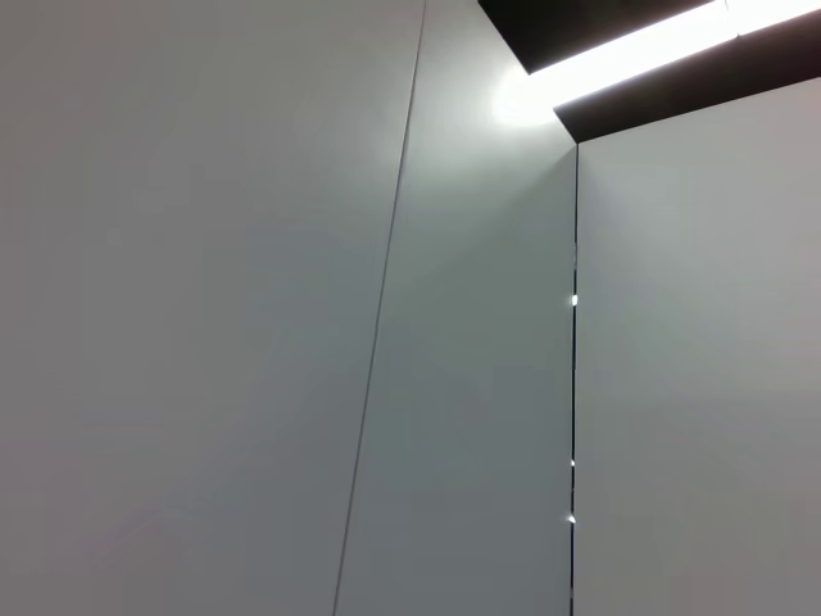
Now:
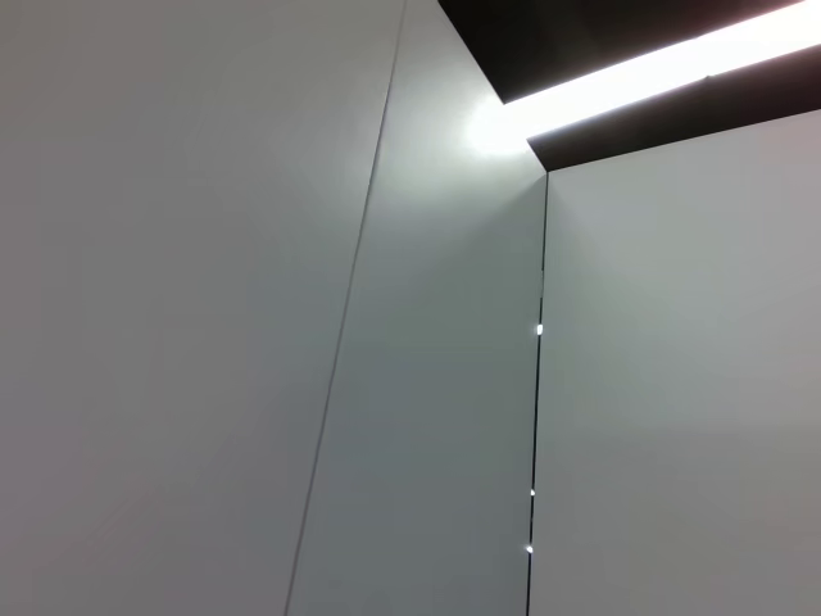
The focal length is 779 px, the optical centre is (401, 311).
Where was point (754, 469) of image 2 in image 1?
[796, 435]
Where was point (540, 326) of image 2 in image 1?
[575, 297]
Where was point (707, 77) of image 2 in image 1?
[738, 36]
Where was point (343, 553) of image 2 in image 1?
[387, 530]
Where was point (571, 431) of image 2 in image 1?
[609, 403]
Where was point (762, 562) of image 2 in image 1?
[805, 528]
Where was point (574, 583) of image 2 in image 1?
[616, 553]
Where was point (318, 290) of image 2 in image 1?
[353, 274]
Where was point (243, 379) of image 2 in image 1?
[284, 364]
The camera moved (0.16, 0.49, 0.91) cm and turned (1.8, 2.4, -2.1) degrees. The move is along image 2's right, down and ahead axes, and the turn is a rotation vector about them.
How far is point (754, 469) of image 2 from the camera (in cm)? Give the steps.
Match in image 1: (796, 435)
Lens distortion: small
With the camera's turn undone = (796, 435) rotated by (-1.8, -2.4, 2.1) degrees = (753, 471)
Disparity in y = 471 - 469 = 2 px, too small to triangulate
Depth by eye ≈ 86.0 cm
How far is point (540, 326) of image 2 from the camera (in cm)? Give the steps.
Match in image 1: (575, 297)
Lens distortion: small
With the camera's turn undone = (575, 297) rotated by (-1.8, -2.4, 2.1) degrees = (541, 327)
Disparity in x = 541 - 540 = 1 px, too small to triangulate
Depth by eye ≈ 114.9 cm
